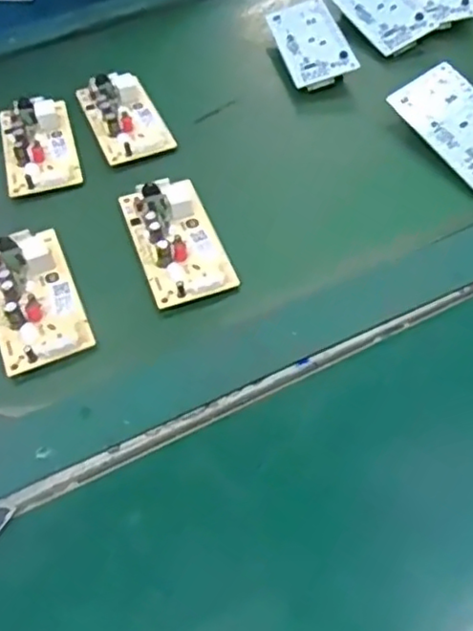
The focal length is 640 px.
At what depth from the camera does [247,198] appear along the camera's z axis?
1.567 ft

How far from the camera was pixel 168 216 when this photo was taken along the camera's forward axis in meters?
0.45

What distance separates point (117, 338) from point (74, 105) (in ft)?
0.83

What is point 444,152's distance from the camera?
0.47 m

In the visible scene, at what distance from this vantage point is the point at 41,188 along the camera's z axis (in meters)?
0.49

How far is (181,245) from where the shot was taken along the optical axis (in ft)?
1.43

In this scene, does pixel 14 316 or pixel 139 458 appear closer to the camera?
pixel 139 458

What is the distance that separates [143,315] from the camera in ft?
1.35

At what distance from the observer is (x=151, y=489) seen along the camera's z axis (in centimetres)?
34.7

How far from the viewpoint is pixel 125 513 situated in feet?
1.12

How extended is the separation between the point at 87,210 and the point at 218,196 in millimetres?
97

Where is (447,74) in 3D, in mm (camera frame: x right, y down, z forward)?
(166, -189, 497)

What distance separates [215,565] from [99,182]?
29.8 cm

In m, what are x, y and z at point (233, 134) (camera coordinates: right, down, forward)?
(-0.002, -0.147, 0.520)

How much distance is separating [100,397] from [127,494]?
62 millimetres

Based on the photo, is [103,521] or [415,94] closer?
[103,521]

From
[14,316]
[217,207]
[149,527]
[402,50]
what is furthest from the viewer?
[402,50]

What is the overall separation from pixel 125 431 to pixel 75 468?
3.3 cm

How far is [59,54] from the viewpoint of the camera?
23.93 inches

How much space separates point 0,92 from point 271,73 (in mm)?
240

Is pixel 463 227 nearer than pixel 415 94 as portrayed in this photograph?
Yes

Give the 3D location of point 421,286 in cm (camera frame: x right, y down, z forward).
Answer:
(11.9, -1.9, 41.0)

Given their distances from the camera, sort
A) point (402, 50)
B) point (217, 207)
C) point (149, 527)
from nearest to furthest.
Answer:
point (149, 527)
point (217, 207)
point (402, 50)
